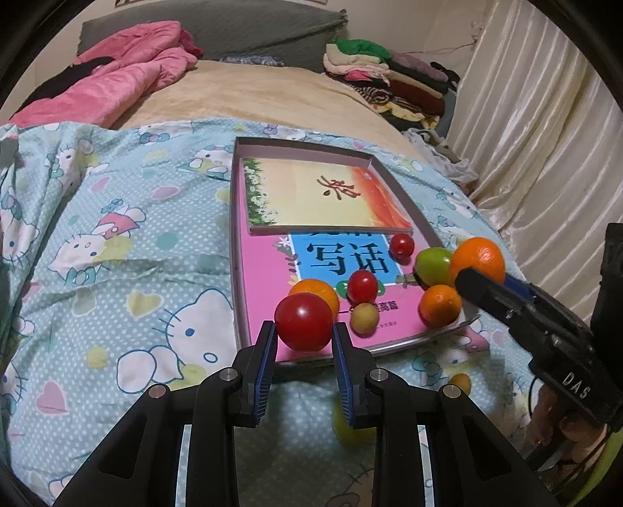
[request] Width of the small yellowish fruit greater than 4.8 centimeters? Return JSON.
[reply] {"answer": false}
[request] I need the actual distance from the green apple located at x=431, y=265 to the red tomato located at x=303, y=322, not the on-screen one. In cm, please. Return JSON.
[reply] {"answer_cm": 16.9}
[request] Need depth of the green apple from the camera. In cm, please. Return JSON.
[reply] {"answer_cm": 21.8}
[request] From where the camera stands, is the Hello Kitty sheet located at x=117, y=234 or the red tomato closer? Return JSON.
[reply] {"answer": "red tomato"}
